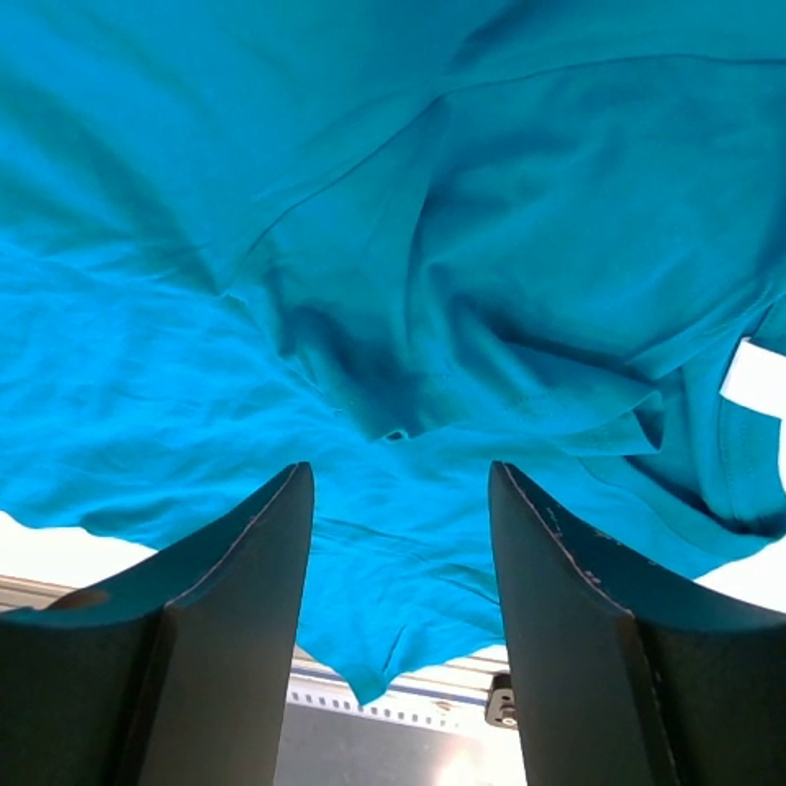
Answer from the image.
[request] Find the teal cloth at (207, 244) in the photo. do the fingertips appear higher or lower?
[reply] lower
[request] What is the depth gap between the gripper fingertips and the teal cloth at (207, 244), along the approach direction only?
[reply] about 3.9 inches
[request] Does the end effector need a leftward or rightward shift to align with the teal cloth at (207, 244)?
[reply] left
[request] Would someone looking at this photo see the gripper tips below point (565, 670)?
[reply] no
